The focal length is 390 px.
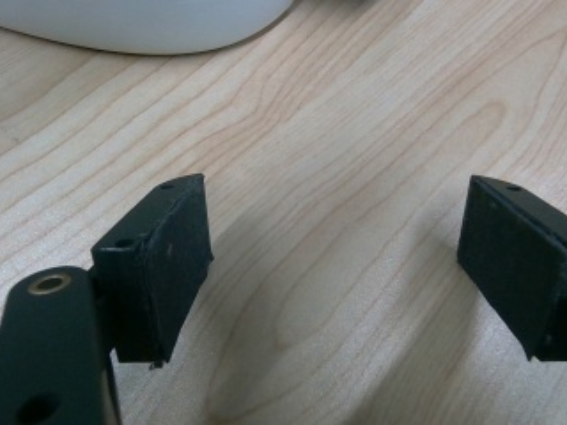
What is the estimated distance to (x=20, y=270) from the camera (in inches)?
4.22

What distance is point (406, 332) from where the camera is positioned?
9.4cm

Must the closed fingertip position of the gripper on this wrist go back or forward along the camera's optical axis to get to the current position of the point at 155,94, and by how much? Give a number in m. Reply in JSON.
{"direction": "forward", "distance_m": 0.024}

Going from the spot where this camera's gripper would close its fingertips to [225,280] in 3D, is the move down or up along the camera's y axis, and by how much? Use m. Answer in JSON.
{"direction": "down", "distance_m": 0.022}

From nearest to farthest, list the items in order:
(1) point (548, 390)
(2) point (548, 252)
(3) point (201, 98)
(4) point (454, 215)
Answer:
1. (2) point (548, 252)
2. (1) point (548, 390)
3. (4) point (454, 215)
4. (3) point (201, 98)

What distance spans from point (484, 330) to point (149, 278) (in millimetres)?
79

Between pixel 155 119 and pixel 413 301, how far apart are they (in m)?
0.096

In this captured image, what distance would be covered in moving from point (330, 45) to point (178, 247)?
97 millimetres

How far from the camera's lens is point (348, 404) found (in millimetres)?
88

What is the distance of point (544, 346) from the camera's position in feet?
0.212

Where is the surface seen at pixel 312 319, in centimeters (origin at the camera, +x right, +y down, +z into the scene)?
(0.8, 2.7, 9.6)

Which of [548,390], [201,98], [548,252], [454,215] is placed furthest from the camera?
[201,98]

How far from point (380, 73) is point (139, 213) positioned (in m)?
0.095

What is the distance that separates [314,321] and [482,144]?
0.249 feet

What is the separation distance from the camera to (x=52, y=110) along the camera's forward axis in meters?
0.131

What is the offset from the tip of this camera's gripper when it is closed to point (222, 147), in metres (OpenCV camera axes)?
(-0.031, -0.015, 0.014)

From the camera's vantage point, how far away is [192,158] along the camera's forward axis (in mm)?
120

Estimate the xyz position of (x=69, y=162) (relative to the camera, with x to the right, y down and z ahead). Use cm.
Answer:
(-6.5, -1.5, 12.2)

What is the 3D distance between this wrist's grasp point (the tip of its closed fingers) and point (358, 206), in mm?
10

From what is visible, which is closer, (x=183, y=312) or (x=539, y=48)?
(x=183, y=312)

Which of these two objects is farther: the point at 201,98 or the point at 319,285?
the point at 201,98

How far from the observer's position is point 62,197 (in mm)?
116

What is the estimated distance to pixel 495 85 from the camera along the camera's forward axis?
0.126 m

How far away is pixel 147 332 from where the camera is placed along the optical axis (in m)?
0.070

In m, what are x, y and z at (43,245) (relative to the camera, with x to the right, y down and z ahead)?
(-0.066, 0.009, 0.110)

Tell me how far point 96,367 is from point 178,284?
0.095 feet

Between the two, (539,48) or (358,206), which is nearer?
(358,206)
